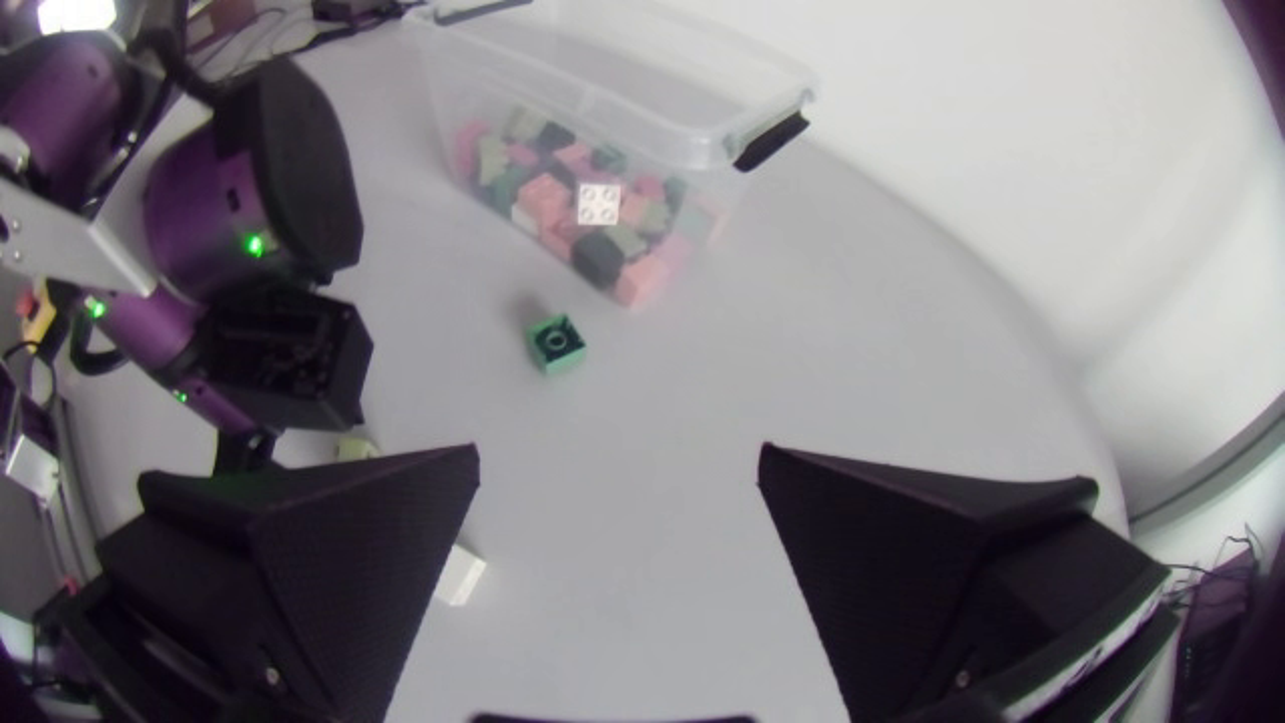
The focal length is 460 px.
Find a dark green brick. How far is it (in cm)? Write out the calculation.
Pixel: (559, 342)
Edge pixels: (533, 354), (578, 331)
Size in pixels = sqrt((578 - 533)^2 + (354 - 331)^2) = 51 px
Real size: about 3.5 cm
Distance from the camera = focal length * real size / size in pixels = 460 * 3.5 / 51 = 31.6 cm
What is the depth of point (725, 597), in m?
0.247
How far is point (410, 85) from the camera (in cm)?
51.4
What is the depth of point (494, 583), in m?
0.235
